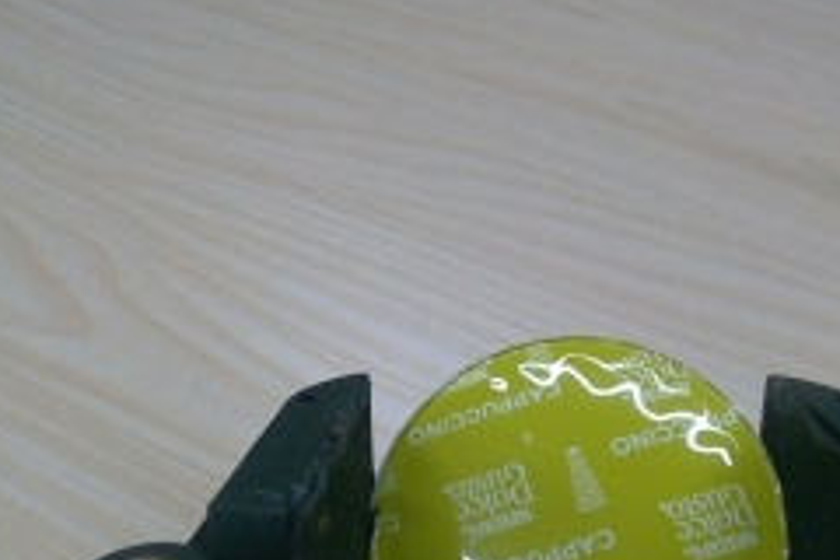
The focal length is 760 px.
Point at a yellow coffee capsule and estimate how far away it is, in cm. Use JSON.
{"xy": [579, 547], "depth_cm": 8.0}
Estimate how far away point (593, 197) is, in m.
0.26
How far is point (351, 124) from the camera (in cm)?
28.9
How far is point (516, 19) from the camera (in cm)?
33.8
